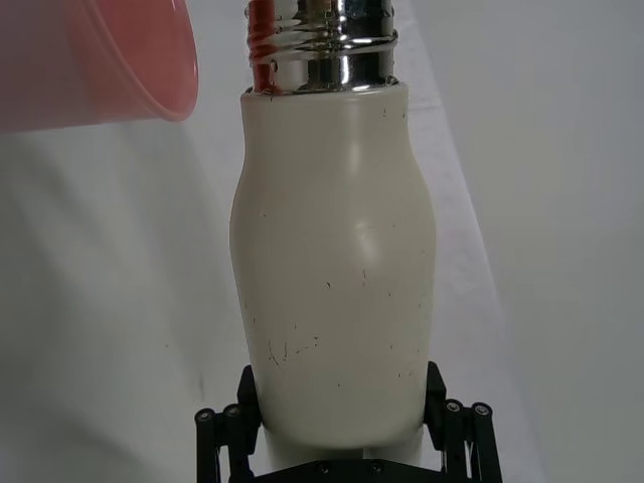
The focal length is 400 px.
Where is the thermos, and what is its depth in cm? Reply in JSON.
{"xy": [338, 291], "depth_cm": 11.0}
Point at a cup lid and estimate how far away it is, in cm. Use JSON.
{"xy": [101, 60], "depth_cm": 8.8}
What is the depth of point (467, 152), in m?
0.597
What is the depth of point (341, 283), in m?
0.109
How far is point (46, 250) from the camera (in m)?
0.167
